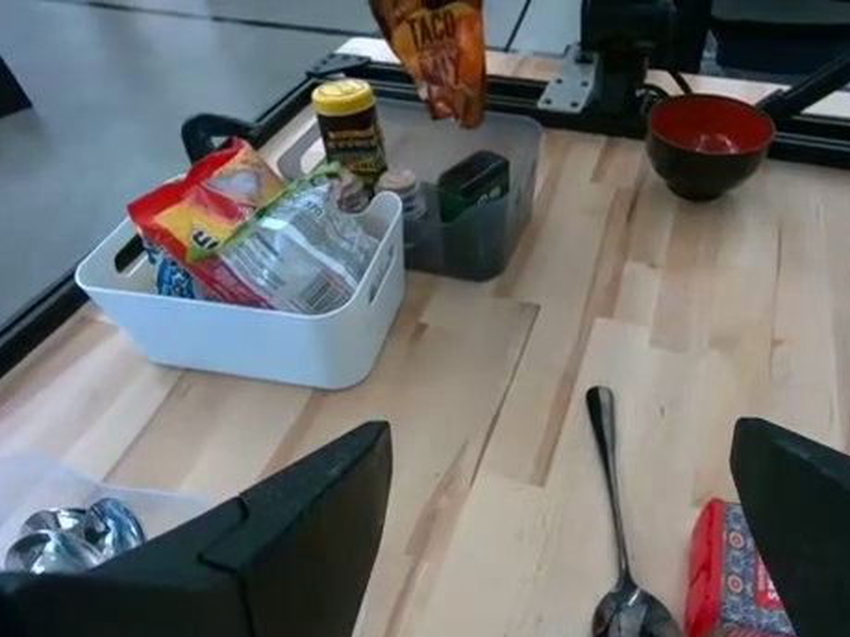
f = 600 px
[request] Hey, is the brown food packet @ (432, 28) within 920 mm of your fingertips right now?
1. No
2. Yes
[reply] 2
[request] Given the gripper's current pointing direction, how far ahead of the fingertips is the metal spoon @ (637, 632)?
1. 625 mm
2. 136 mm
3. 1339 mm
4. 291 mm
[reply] 2
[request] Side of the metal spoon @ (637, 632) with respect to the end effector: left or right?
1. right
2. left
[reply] 1
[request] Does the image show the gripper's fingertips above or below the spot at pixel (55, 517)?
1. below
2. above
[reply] 2
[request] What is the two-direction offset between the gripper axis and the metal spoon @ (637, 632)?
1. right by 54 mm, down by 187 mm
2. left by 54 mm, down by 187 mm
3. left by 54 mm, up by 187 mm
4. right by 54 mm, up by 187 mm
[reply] 1
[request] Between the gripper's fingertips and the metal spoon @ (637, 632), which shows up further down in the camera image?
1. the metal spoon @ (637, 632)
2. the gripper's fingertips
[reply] 1
